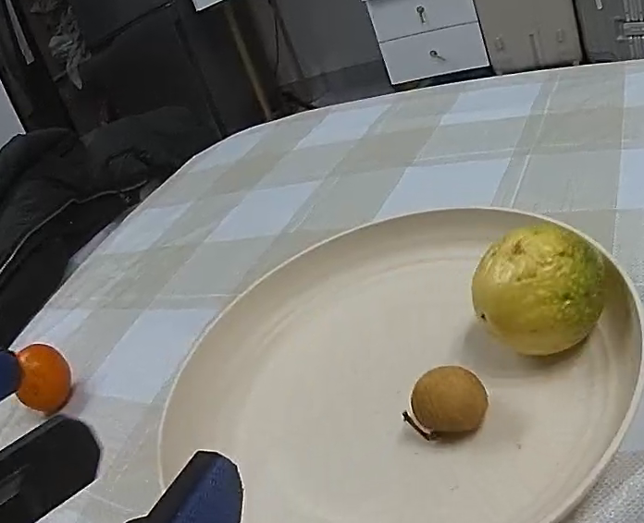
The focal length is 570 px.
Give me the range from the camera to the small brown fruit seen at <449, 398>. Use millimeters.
The small brown fruit seen at <449, 398> sits about 182 mm away.
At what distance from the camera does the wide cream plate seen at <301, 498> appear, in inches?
7.9 in, roughly.
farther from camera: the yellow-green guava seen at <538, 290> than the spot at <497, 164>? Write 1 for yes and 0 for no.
0
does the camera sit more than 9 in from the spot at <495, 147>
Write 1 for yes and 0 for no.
1
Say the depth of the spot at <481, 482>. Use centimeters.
17.3 cm.
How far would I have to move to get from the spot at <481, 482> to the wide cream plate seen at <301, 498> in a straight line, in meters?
Estimated: 0.069 m.
